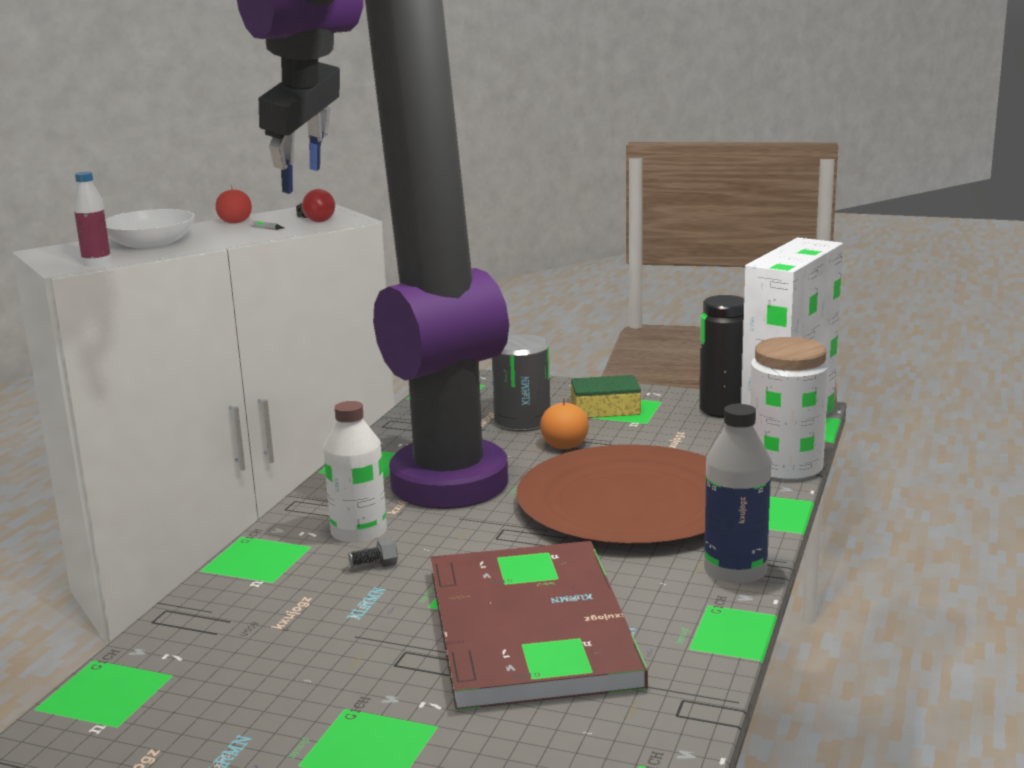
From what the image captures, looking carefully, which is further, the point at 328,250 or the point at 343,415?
the point at 328,250

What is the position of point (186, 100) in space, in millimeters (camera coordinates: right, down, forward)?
(-1017, -886, 4002)

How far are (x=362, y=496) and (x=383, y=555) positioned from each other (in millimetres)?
79

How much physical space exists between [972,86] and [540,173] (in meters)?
2.447

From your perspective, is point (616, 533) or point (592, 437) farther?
point (592, 437)

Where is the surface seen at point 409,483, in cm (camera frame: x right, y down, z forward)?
(-11.5, 11.2, 144.3)

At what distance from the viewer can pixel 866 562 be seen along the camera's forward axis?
2.674m

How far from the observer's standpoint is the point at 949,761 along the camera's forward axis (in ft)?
6.725

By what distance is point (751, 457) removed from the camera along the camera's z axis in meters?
1.224

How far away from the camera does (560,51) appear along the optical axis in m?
4.704

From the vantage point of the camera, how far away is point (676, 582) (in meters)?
1.268

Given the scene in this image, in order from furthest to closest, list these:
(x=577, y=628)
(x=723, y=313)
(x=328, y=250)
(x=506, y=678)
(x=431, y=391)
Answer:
1. (x=328, y=250)
2. (x=723, y=313)
3. (x=431, y=391)
4. (x=577, y=628)
5. (x=506, y=678)

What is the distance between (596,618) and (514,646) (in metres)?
0.087

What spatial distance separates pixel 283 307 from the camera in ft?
8.134

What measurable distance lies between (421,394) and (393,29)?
0.393 metres

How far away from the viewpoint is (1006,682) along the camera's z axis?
225.0 cm

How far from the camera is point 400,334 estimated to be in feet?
4.588

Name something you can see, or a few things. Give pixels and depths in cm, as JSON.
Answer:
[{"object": "can", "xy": [521, 383], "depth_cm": 162.2}, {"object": "book", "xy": [533, 626], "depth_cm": 116.2}]
